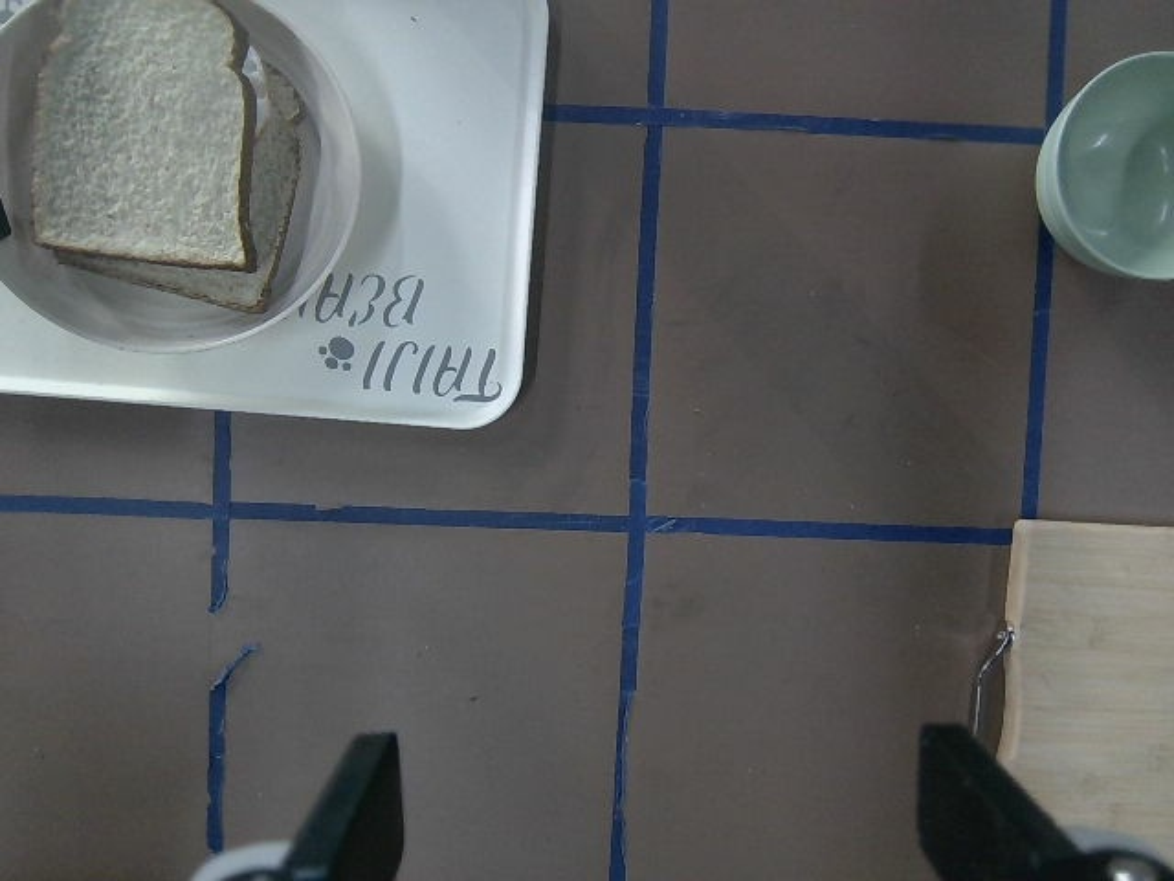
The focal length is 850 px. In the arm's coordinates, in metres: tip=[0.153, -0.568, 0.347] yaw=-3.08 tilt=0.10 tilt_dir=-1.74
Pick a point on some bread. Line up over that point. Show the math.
Bread: at (143, 96)
Spot straight below the gripper: (601, 539)
Gap right in the picture ≈ -0.227 m
Gap up in the picture ≈ 0.234 m
Picture right, in the arm's axes = (cos(yaw), sin(yaw)) = (cos(-3.08), sin(-3.08)) = (-0.998, -0.062)
Picture up, in the arm's axes = (-sin(yaw), cos(yaw)) = (0.062, -0.998)
Move = gap right × picture right + gap up × picture up = -0.227 × (-0.998, -0.062) + 0.234 × (0.062, -0.998) = (0.241, -0.219) m
New position = tip + move = (0.153, -0.568) + (0.241, -0.219) = (0.394, -0.787) m
Length of the move = √(0.241² + (-0.219)²) = 0.326 m
Lined up before moving (within 0.02 m)? 0.326 ≥ 0.02, so no
